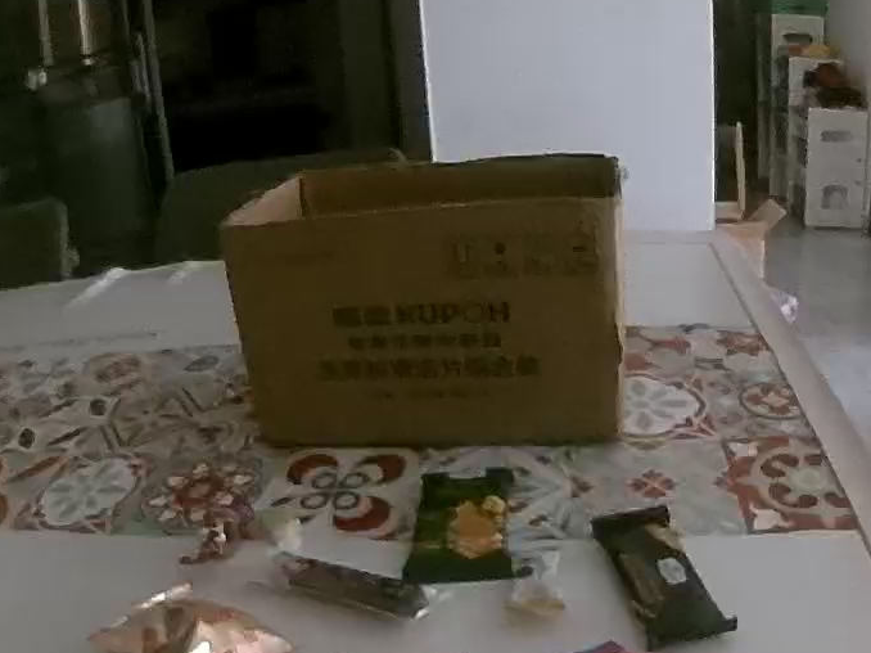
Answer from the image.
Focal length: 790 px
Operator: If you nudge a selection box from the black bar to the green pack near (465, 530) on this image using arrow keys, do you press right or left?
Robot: left
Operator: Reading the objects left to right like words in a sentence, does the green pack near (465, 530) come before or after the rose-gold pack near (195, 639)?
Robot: after
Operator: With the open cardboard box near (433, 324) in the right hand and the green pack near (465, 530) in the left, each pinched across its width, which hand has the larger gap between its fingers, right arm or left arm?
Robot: right arm
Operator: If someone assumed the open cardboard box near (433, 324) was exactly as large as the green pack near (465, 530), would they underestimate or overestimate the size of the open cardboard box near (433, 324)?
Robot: underestimate
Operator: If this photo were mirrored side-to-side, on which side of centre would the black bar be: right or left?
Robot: left
